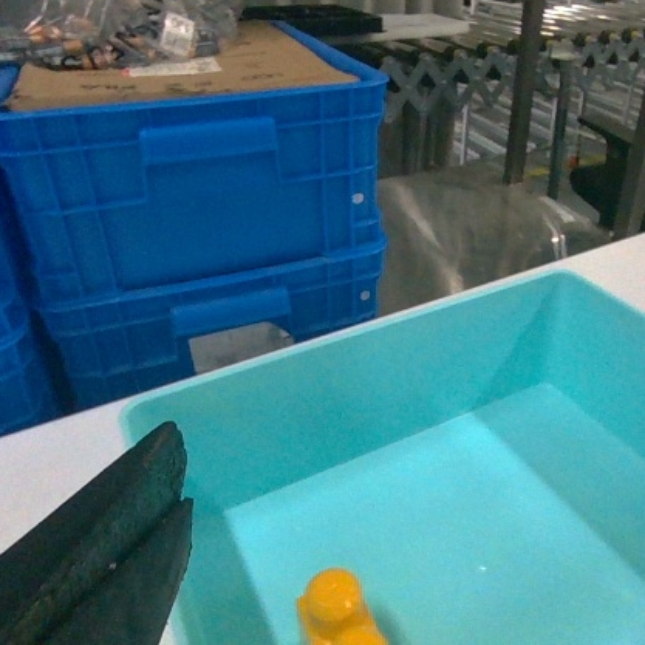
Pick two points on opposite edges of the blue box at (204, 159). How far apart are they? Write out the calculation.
True size ≈ 29.2 cm
Edges: (12, 189), (376, 133)
Size in pixels = √((376 - 12)² + (189 - 133)²) = 368 px
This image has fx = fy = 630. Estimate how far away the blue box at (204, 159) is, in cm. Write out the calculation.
Distance from the camera = focal length · true size / size in pixels = 630 · 29.2 / 368 = 50.0 cm
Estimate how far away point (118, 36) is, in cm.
63.4
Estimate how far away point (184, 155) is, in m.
0.481
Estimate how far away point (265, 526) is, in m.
0.379
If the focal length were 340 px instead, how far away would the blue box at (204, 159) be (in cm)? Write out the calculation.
Distance from the camera = focal length · true size / size in pixels = 340 · 29.2 / 368 = 27.0 cm
